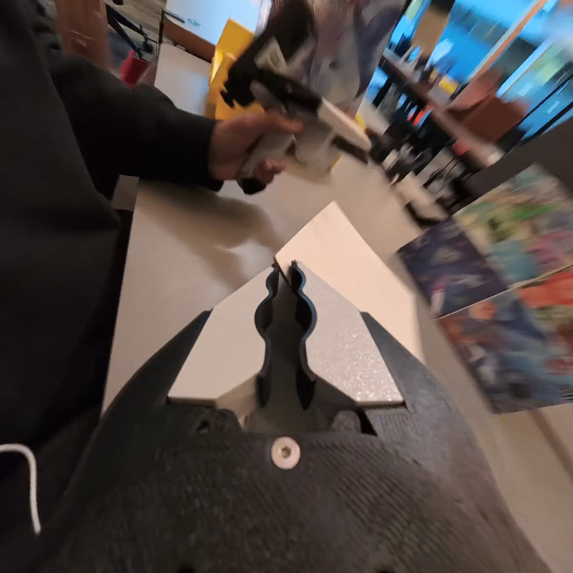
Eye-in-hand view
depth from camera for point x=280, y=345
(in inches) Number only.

10.1

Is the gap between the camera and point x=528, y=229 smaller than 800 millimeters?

Yes

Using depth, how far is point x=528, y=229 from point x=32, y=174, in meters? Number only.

0.550

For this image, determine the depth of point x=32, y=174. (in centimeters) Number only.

15.7

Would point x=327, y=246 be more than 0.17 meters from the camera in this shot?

Yes

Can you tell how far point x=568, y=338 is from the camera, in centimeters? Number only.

30.7

